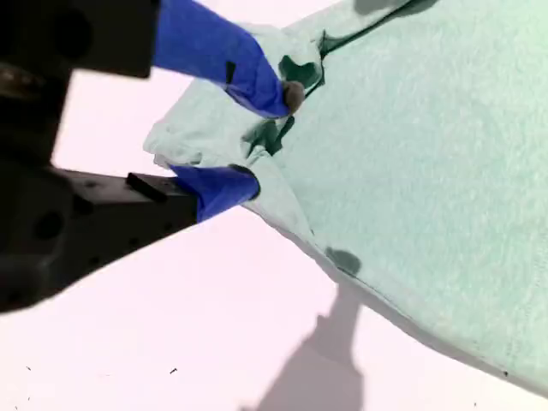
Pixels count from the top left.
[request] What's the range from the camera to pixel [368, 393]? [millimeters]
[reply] About 155 millimeters
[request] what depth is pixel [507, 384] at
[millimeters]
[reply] About 130 millimeters
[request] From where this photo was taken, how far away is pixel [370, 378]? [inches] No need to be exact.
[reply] About 6 inches
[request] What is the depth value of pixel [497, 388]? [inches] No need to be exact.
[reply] About 5 inches
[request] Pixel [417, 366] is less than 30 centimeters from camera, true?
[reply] Yep
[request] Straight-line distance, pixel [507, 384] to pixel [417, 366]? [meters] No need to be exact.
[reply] About 0.03 meters
